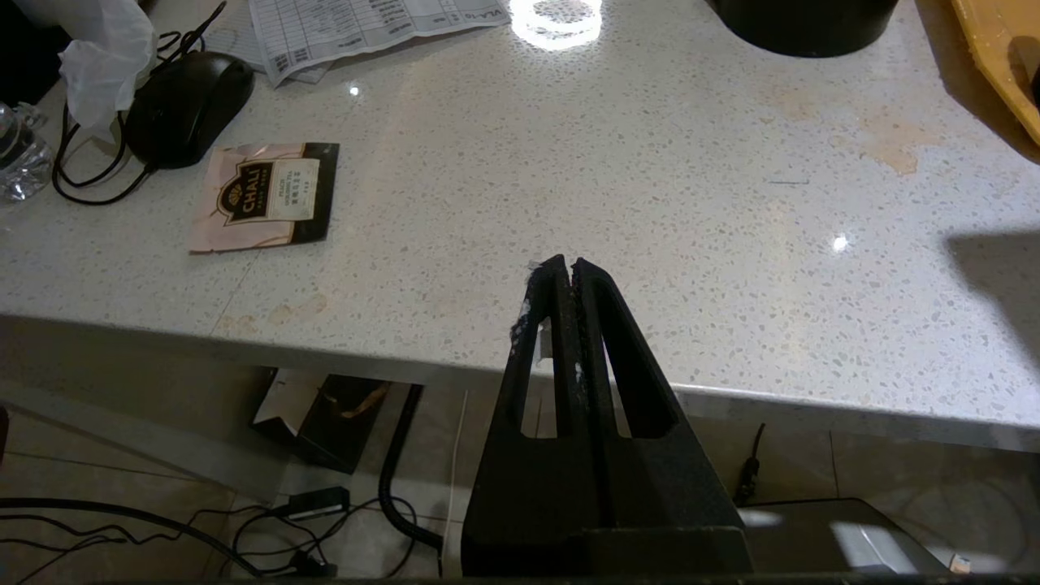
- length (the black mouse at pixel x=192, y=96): 110 mm
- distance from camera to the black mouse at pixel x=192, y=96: 409 mm
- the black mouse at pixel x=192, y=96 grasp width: 73 mm
